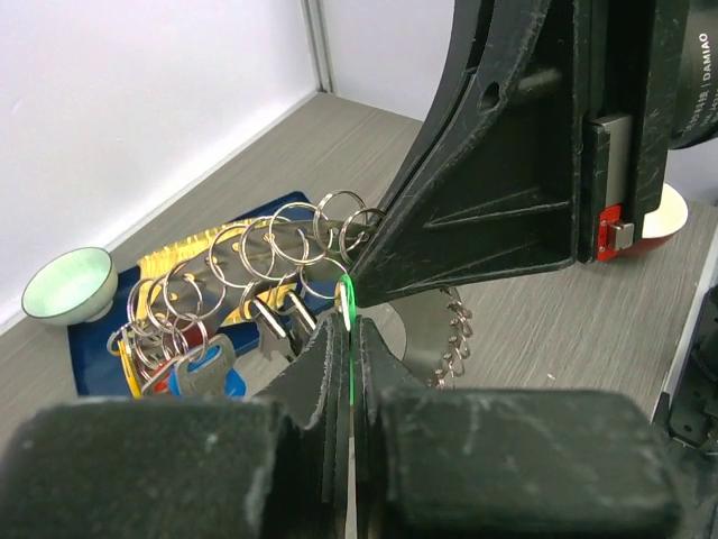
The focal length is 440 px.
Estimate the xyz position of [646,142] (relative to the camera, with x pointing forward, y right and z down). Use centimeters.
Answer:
(12.9, 8.5, -3.8)

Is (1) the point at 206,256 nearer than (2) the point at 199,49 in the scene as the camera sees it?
Yes

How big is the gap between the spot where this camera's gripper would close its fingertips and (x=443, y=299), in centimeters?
5.5

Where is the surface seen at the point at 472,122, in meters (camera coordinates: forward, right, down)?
(0.132, 0.034, -0.045)

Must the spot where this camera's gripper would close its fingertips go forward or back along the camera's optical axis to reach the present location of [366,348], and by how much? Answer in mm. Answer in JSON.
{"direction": "back", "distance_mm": 39}

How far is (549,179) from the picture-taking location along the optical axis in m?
0.15

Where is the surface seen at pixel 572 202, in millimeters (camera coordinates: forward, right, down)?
(141, 69, -22)

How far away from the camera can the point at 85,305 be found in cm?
51.8

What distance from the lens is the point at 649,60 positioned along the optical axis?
0.382ft

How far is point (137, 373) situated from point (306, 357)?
92 millimetres

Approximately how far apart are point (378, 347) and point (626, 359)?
454 mm

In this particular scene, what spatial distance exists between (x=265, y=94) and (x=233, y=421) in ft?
2.87

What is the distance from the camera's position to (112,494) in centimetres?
3.0

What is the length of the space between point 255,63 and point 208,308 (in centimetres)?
74.0

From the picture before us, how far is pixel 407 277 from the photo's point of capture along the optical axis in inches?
6.26

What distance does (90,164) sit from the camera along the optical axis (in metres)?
0.62

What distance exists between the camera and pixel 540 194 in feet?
0.49

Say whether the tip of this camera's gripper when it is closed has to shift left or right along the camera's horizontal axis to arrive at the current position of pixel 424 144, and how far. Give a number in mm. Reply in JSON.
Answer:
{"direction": "right", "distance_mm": 26}

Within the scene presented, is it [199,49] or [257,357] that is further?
[199,49]

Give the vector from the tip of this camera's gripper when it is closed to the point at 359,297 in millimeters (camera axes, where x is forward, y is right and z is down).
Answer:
(9, 3, -9)

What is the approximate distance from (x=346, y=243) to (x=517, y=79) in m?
0.07

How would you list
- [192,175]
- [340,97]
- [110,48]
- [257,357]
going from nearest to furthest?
[257,357], [110,48], [192,175], [340,97]

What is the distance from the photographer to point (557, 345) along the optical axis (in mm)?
482

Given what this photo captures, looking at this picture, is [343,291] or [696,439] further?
[696,439]

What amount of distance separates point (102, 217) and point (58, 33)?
24.6 cm

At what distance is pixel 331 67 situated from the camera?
0.89 meters

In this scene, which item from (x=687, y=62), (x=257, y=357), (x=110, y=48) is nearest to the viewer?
(x=687, y=62)
